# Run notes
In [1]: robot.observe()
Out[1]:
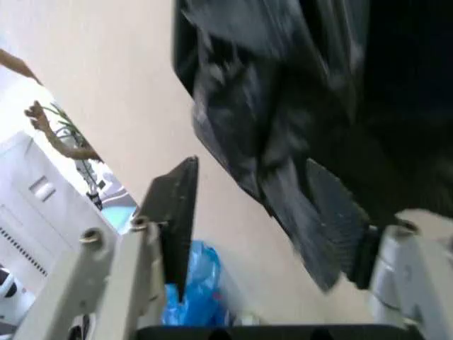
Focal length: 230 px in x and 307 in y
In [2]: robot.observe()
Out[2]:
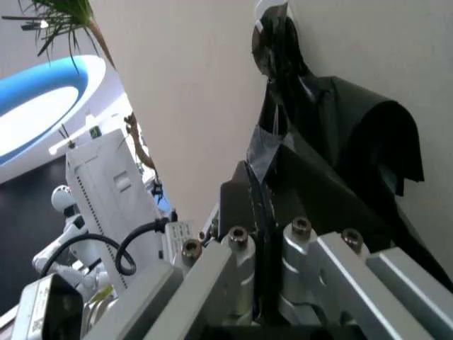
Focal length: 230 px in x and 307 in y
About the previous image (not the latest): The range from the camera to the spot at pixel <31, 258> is 966 mm.
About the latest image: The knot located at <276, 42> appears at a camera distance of 269 mm.
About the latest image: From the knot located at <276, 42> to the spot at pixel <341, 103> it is 94 mm.
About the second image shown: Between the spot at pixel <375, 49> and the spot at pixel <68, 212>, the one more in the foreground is the spot at pixel <375, 49>.
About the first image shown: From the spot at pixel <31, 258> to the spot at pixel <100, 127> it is 736 mm.
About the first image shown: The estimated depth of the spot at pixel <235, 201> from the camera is 514 mm.
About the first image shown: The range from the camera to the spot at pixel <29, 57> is 552 mm.
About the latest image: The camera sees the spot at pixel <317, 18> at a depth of 268 mm.
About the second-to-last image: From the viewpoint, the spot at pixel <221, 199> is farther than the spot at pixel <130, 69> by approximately 74 mm.
